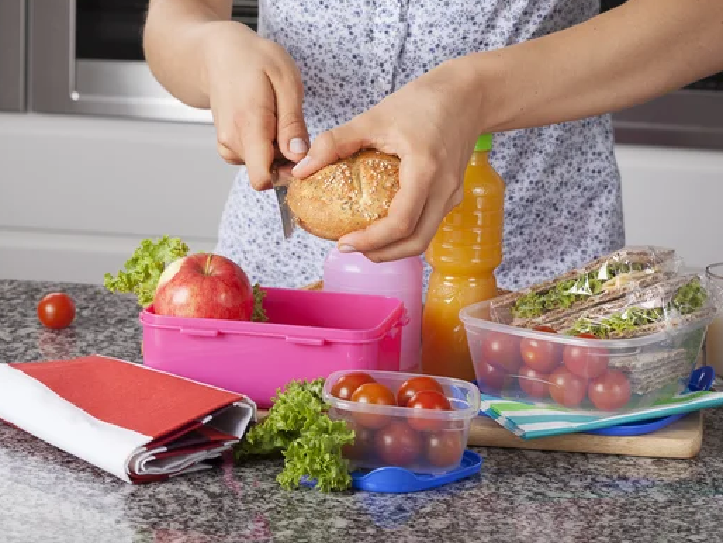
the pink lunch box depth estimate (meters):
1.38
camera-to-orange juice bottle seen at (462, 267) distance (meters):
1.47
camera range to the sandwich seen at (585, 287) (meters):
1.42
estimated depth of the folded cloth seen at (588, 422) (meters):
1.34
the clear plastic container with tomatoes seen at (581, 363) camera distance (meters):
1.35
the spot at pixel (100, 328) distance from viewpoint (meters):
1.59
